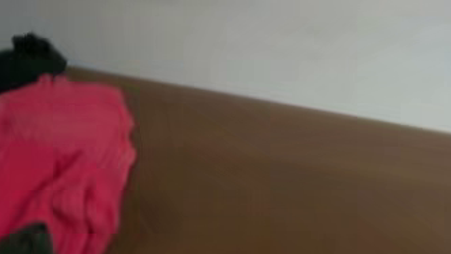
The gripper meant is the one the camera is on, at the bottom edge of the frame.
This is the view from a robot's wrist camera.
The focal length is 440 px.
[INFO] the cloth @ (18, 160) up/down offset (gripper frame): 11 cm down
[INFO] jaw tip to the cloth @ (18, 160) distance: 28 cm
